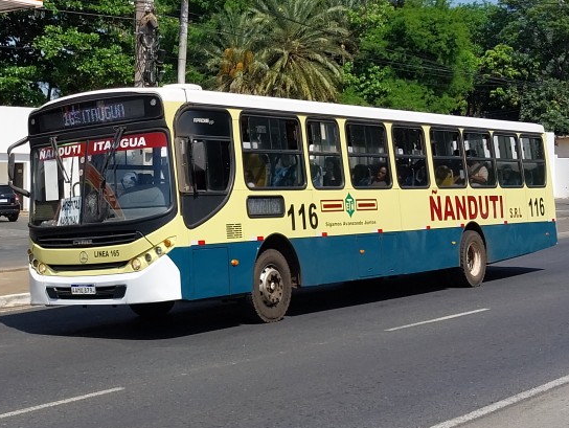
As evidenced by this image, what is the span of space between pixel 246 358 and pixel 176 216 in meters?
2.18

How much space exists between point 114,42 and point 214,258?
160 feet

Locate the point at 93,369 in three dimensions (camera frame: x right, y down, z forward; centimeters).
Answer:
(-194, 158, 1035)

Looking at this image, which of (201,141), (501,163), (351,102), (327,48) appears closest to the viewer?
(201,141)

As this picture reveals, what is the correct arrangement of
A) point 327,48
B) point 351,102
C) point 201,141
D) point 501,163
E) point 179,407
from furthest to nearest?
point 351,102 → point 327,48 → point 501,163 → point 201,141 → point 179,407

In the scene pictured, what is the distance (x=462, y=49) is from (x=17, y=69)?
3182 cm

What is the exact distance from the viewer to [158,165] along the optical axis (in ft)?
40.2

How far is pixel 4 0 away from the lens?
26.2 metres

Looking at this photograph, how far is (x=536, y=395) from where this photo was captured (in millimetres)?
8719

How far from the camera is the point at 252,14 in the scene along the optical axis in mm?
65336

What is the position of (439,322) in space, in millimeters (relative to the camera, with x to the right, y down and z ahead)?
(2059, 1442, 13554)

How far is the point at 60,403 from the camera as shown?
28.5 ft

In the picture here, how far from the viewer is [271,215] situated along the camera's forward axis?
13718mm

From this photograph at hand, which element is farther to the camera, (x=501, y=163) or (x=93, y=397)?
(x=501, y=163)

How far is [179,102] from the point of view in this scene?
1250 centimetres

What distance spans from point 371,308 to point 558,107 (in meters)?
64.8

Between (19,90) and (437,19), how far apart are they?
29.1 m

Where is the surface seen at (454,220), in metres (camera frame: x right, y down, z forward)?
(2.95, 0.11, 17.75)

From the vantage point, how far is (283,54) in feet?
179

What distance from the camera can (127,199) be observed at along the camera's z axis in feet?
40.6

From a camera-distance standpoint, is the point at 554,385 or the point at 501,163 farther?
the point at 501,163

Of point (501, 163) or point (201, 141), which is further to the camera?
point (501, 163)

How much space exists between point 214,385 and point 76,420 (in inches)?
66.4
